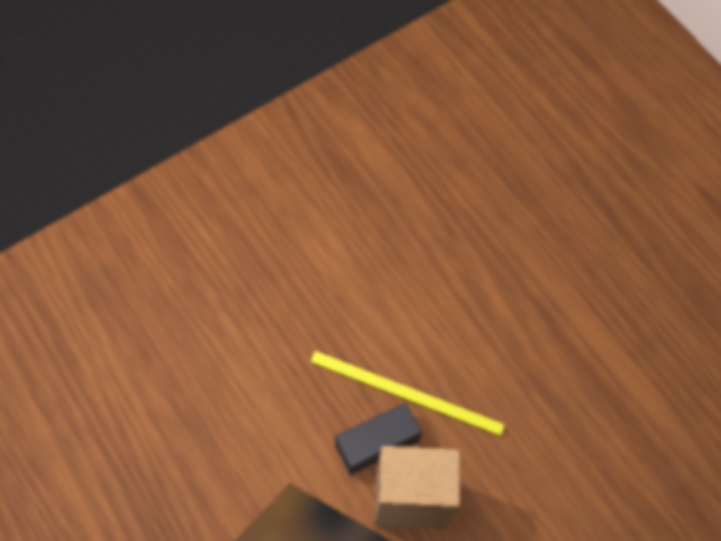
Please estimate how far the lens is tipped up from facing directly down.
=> 25 degrees
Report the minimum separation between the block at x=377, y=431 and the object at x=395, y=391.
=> 12 millimeters
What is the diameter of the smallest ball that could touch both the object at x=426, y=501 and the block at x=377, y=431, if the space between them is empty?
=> 10 millimeters
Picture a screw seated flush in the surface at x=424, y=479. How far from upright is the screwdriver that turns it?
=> 0 degrees
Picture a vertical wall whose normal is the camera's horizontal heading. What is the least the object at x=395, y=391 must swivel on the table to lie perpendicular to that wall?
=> 71 degrees
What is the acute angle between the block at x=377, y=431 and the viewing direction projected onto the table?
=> 60 degrees
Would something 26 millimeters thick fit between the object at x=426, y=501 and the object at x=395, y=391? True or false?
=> true
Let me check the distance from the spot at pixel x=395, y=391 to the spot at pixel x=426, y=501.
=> 151 millimeters
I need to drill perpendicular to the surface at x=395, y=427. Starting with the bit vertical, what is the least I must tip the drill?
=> 1 degree
